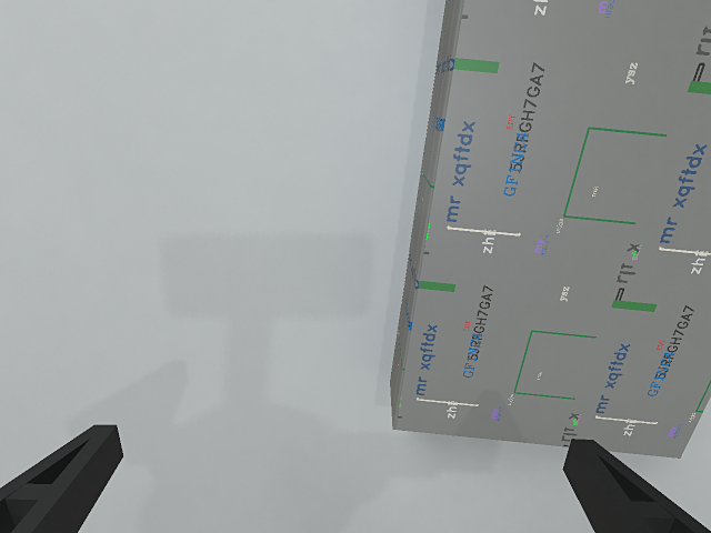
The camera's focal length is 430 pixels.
**What's the depth to the box at [562, 228]? Report lengths in metres.**
The camera depth at the box at [562, 228] is 0.107m.

**So how far away from us is the spot at pixel [373, 228] in this picture? Report lengths in metres.**
Along the camera's viewing axis, the spot at pixel [373, 228] is 0.135m out.

**How far is the spot at pixel [310, 22] from where the picture was taken? Report lengths in metres.**
The spot at pixel [310, 22] is at a depth of 0.115m.

**Which is at less depth: the spot at pixel [224, 456] or the spot at pixel [13, 7]?**
Out of the spot at pixel [224, 456] and the spot at pixel [13, 7], closest to the camera is the spot at pixel [13, 7].

**For this image, determine the depth of the spot at pixel [698, 506]. Report lengths in metres.**
The distance between the camera and the spot at pixel [698, 506] comes out to 0.173m.

**how far between the box at [562, 228] and the spot at pixel [402, 262]
Report lengths in metres.**
The spot at pixel [402, 262] lies at a distance from the box at [562, 228] of about 0.050m.

**What's the range from the camera to the spot at pixel [374, 218]? Report lengths in metres.**
The spot at pixel [374, 218] is at a depth of 0.134m.

